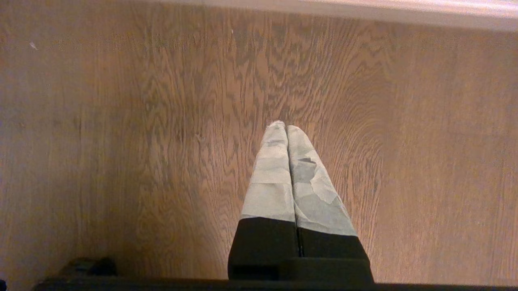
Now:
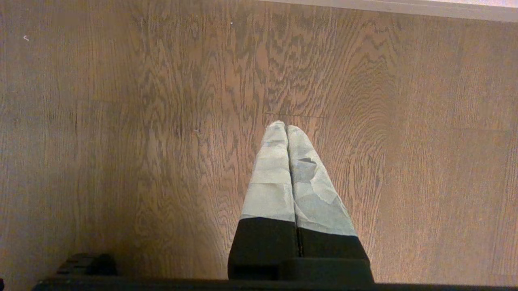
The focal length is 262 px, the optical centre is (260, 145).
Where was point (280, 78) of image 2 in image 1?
[279, 84]
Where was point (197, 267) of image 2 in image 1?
[198, 271]
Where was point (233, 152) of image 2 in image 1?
[234, 156]
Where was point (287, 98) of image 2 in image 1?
[286, 104]
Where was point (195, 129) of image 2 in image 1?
[196, 134]
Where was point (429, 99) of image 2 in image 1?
[425, 104]
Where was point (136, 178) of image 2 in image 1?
[138, 182]
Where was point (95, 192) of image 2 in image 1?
[97, 196]
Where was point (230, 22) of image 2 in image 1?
[231, 30]
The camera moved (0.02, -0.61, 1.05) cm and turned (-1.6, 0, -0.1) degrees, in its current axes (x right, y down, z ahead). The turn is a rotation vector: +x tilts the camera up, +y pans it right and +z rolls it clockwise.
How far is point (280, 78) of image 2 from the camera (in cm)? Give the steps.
In image 1: (279, 84)
Lens distortion: small
Without the rotation = (279, 84) rotated by (1.6, 0, 0.1) degrees = (279, 76)
Shift in y = 76 − 78 = -2 px, too small to triangulate
Depth by eye ≈ 52.3 cm
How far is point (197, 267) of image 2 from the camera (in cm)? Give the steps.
In image 1: (198, 271)
Lens distortion: small
Without the rotation = (198, 271) rotated by (1.6, 0, 0.1) degrees = (199, 262)
Shift in y = 262 − 267 = -5 px, too small to triangulate
Depth by eye ≈ 56.1 cm
